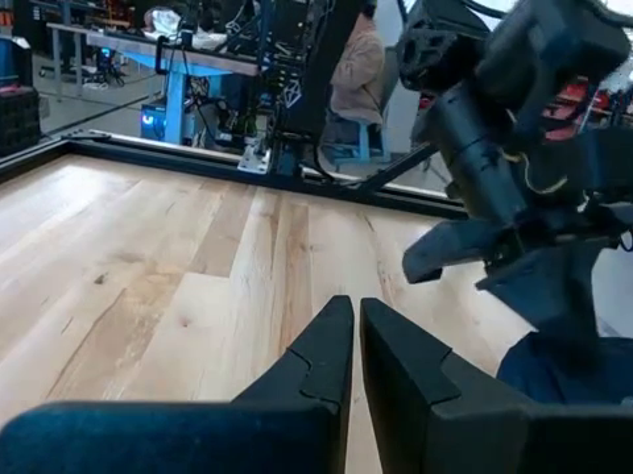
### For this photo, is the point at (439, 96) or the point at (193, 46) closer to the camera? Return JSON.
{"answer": "point at (439, 96)"}

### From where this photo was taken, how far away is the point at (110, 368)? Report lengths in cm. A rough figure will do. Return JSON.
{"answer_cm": 30}

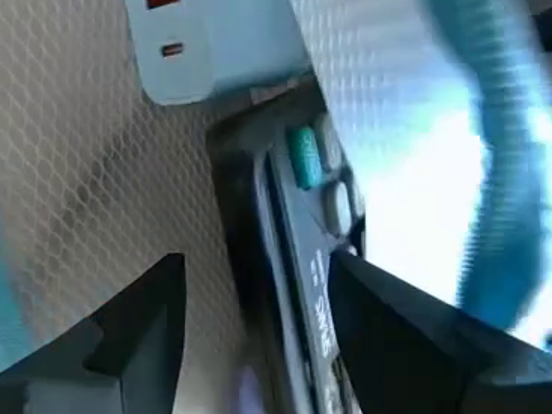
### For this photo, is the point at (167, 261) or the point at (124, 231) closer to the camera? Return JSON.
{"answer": "point at (167, 261)"}

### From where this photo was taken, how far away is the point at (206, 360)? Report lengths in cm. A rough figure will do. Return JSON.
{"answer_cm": 16}

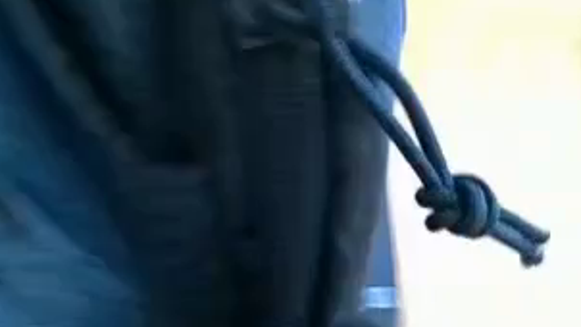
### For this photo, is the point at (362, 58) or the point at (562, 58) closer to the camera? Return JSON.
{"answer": "point at (362, 58)"}

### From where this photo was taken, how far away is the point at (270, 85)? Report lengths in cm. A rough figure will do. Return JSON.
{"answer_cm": 10}

